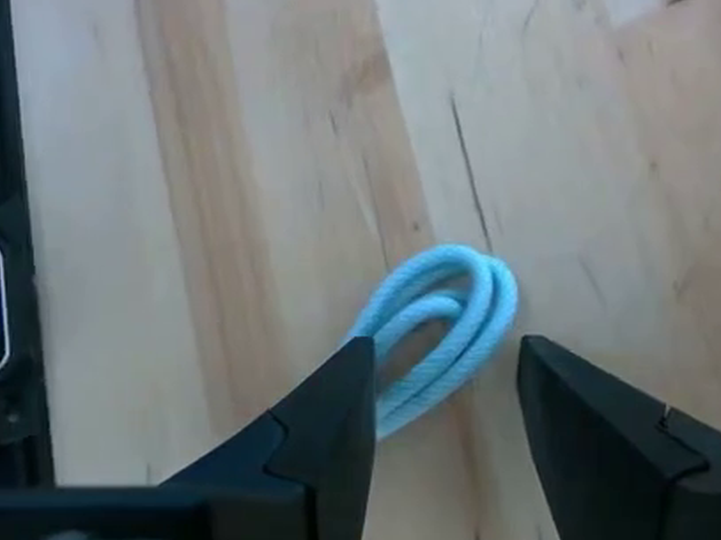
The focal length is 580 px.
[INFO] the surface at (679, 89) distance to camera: 3.8 inches
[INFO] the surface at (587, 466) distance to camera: 3.2 inches
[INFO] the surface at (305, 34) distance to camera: 5.7 inches
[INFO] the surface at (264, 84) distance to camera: 6.0 inches
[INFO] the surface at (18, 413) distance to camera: 7.4 inches
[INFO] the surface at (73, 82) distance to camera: 7.8 inches
